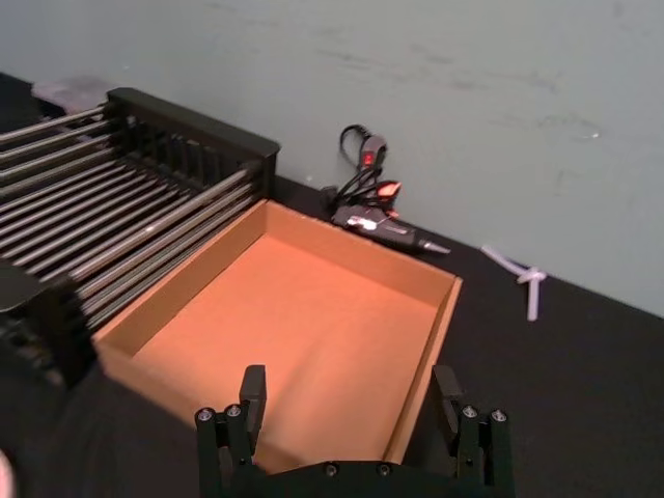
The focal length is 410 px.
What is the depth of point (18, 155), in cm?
37.5
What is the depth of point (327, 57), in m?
0.41
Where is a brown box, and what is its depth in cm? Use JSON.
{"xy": [344, 316], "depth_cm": 35.0}
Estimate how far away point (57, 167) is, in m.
0.42
